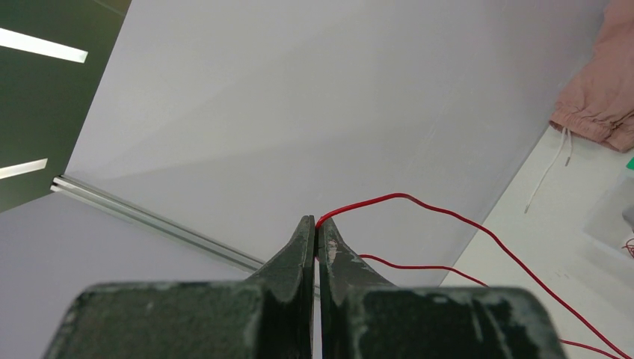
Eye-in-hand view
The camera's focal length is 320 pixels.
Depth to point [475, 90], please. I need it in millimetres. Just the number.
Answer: 743
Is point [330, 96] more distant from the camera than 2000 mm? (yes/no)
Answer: no
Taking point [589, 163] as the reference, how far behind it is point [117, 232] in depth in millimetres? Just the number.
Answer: 111
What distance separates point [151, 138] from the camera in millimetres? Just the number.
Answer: 715
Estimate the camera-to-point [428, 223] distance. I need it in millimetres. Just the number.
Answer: 816
